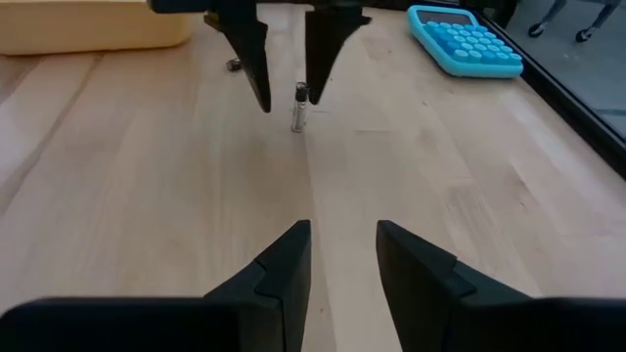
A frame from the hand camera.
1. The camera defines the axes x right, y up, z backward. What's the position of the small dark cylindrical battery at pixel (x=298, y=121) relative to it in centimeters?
-1.3, 4.6, -26.5
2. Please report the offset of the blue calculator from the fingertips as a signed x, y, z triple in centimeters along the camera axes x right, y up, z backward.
17.4, 16.4, -26.1
